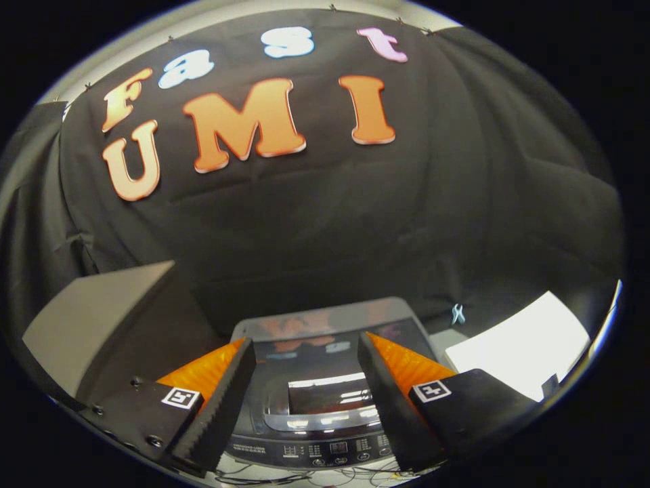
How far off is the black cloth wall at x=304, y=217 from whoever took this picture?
Estimated at 74.7cm.

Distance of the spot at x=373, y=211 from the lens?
Roughly 78.4cm from the viewpoint.

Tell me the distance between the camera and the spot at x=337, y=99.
59.7cm, roughly.

